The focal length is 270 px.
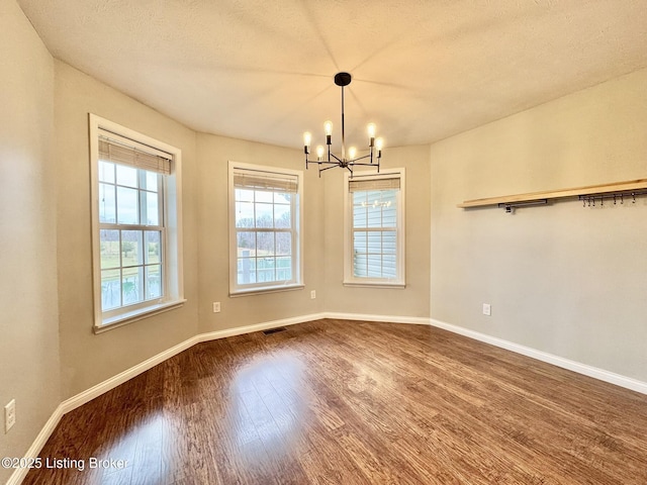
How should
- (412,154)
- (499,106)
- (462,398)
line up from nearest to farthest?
(462,398) < (499,106) < (412,154)

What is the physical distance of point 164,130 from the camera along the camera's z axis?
2.74m

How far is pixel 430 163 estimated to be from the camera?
148 inches

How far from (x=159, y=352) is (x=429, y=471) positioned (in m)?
2.52

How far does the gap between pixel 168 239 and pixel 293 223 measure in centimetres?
161

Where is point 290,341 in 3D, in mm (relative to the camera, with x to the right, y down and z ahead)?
(-392, 1176, 3234)

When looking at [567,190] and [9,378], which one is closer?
[9,378]

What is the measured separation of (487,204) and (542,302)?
3.71 feet

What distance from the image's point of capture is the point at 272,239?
3.76m

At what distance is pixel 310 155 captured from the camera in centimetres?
392

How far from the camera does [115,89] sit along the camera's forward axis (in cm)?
224

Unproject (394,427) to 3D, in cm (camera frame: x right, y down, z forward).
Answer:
(46, 120, 175)

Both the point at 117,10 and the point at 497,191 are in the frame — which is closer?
the point at 117,10

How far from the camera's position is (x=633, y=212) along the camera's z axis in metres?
2.15

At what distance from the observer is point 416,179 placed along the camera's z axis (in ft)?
12.4

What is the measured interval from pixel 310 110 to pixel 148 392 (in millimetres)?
2858

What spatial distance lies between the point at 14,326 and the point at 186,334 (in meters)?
1.75

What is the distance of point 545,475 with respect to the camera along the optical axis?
1390mm

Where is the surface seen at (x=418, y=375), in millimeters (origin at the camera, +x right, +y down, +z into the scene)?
(843, 1186, 2418)

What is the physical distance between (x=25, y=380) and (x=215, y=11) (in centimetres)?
229

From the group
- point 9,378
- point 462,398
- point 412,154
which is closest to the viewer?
point 9,378

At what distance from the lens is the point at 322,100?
8.20 feet

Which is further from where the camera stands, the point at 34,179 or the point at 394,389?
the point at 394,389
